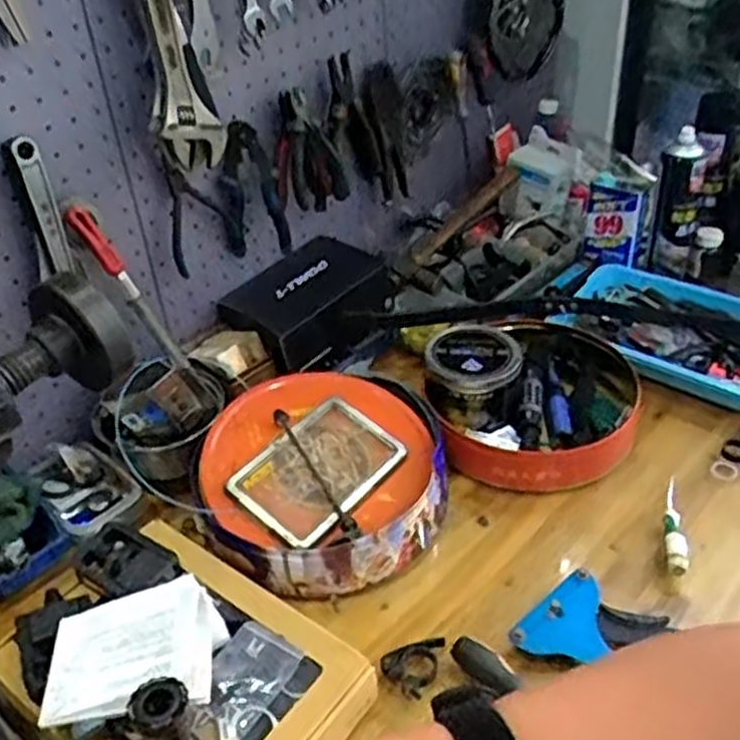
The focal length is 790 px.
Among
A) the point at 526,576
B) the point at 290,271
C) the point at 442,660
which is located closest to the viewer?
the point at 442,660

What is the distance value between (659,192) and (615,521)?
55.8 centimetres

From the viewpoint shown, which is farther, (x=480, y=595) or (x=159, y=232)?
(x=159, y=232)

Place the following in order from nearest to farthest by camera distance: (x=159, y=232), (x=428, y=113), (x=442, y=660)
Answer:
(x=442, y=660)
(x=159, y=232)
(x=428, y=113)

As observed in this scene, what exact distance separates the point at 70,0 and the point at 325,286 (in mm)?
480

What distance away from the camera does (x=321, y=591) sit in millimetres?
852

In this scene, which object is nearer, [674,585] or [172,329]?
[674,585]

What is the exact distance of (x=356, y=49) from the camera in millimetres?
1071

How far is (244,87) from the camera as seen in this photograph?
38.45 inches

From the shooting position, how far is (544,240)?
130.9 cm

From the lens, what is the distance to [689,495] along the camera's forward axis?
0.939 metres

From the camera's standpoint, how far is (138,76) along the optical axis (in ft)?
2.910

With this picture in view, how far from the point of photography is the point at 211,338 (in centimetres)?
110.9

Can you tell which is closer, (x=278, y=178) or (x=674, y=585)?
(x=674, y=585)

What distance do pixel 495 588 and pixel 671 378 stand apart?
440mm

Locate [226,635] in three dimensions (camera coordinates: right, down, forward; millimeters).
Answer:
(-136, 250, 745)

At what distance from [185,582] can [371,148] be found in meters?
0.689

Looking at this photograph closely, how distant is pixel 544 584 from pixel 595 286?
1.979ft

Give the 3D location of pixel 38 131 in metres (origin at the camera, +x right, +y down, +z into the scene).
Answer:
(-0.352, -0.253, 0.833)

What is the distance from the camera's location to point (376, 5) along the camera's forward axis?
41.52 inches

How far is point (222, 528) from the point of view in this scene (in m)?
0.853

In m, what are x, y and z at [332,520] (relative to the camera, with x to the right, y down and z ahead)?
(-0.041, 0.166, 0.869)

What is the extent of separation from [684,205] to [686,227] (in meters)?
0.042
